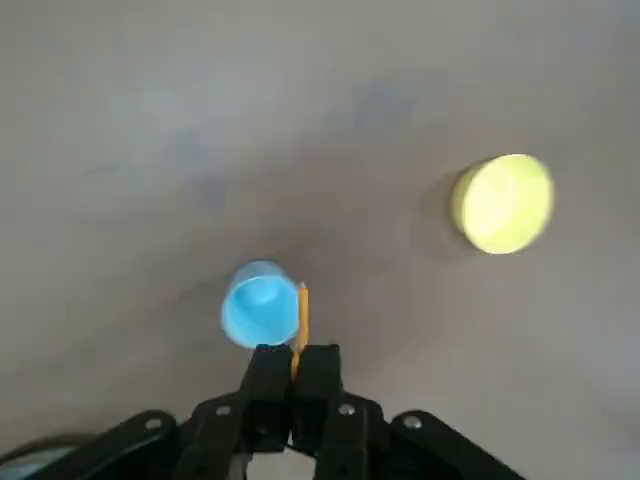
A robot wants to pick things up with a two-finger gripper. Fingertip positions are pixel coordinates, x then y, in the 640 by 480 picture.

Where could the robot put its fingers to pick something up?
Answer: [[491, 176], [492, 142]]

